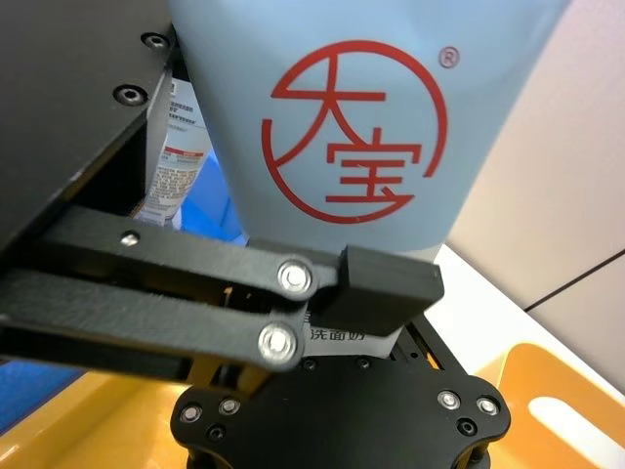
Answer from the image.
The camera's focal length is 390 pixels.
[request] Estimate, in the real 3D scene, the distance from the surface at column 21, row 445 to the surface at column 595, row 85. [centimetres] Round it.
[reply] roughly 43 centimeters
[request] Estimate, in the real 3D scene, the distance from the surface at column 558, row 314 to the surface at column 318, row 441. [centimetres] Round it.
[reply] roughly 42 centimeters
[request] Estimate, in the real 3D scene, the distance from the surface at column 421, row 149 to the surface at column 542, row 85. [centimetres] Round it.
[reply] roughly 31 centimeters
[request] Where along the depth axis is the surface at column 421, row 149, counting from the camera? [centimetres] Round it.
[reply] roughly 9 centimeters
